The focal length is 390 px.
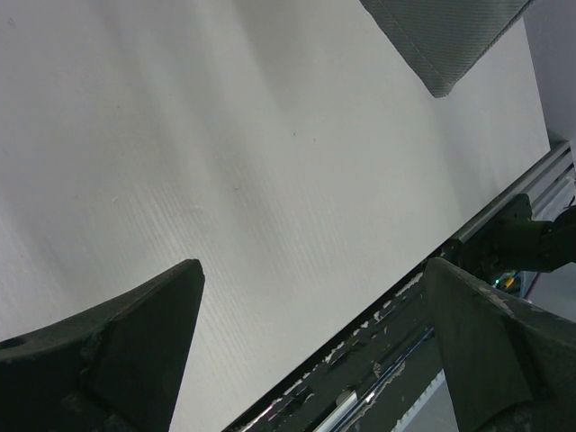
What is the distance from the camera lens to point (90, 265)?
0.774 feet

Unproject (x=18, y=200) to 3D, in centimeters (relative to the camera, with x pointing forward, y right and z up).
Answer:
(21.8, -14.4, 0.8)

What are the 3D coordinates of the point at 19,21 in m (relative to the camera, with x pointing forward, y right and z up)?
(0.220, -0.144, 0.105)

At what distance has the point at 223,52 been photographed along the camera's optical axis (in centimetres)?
28.5

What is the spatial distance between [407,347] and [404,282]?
68 millimetres

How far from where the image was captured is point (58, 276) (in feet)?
0.744

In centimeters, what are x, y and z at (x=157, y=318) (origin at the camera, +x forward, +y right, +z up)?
(10.9, -3.5, -2.8)

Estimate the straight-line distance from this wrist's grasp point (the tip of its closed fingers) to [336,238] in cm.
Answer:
19.5

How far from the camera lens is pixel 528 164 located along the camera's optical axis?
0.554 meters

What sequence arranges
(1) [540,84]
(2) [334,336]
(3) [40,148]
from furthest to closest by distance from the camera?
(1) [540,84]
(2) [334,336]
(3) [40,148]

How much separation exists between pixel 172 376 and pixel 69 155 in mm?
166

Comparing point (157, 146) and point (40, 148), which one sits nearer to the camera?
point (40, 148)

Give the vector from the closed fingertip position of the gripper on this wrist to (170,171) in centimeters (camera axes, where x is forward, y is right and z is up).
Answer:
(11.4, -8.7, 4.9)

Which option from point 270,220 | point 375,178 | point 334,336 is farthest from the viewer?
point 375,178

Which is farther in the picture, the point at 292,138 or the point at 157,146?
the point at 292,138

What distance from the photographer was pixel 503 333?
0.083 meters

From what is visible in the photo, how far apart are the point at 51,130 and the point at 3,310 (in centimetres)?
9.9

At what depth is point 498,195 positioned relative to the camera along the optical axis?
50.6 cm

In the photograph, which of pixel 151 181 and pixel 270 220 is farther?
pixel 270 220

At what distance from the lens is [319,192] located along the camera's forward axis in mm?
331

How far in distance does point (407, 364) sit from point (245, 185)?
9.81 inches

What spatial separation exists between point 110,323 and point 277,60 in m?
0.269

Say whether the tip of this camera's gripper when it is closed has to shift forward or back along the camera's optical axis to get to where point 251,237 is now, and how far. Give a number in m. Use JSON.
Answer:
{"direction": "forward", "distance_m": 0.146}

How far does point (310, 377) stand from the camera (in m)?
0.322

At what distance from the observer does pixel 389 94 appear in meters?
0.383

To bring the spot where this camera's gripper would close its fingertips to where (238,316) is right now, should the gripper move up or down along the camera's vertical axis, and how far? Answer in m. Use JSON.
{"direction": "down", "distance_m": 0.054}

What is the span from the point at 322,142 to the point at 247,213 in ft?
0.313
